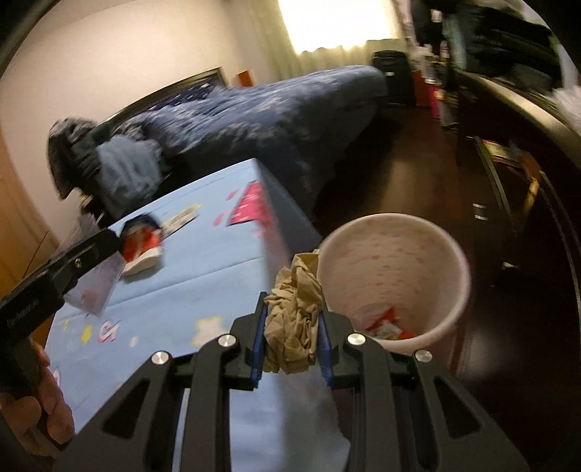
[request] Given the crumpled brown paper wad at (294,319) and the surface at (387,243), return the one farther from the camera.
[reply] The surface at (387,243).
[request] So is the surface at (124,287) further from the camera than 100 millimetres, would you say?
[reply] Yes.
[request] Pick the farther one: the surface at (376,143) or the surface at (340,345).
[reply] The surface at (376,143).
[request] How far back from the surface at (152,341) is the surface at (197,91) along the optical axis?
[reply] Around 1733 millimetres.
